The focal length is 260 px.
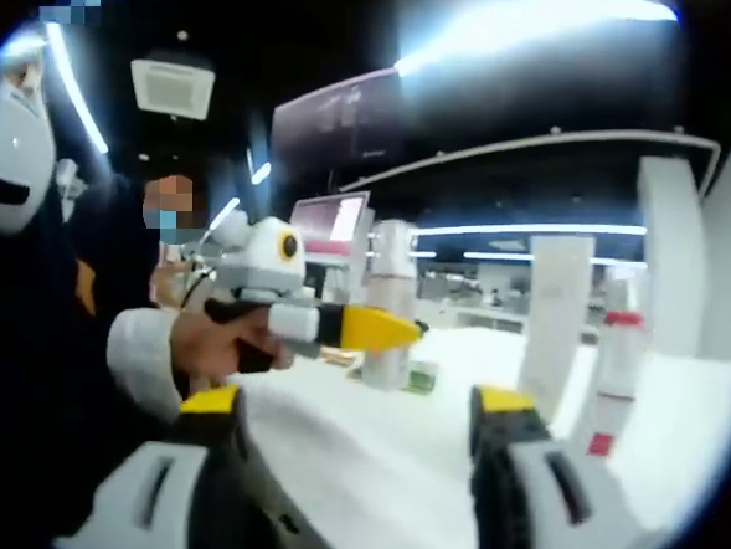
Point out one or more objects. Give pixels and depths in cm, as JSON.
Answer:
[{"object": "white tube", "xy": [554, 321], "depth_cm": 16.0}]

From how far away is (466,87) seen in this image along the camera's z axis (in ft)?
6.193

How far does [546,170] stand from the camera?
2.697m

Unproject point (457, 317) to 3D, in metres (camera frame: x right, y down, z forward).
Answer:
(1.013, 0.468, 2.715)

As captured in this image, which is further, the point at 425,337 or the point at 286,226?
the point at 425,337

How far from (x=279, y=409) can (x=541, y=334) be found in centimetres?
23.6

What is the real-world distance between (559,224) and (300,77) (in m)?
4.511

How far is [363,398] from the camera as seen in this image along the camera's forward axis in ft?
0.882

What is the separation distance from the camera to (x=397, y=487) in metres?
0.123

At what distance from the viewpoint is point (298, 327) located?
160 millimetres

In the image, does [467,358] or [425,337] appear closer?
[467,358]

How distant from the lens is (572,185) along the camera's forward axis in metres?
2.692

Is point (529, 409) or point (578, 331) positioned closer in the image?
point (529, 409)

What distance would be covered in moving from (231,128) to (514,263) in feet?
17.140

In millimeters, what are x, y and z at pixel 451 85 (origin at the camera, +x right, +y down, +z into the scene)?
(833, -1817, 1908)

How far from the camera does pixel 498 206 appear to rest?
4.030 metres

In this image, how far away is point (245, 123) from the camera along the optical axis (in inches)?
104.38

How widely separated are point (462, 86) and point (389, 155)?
6.705 ft
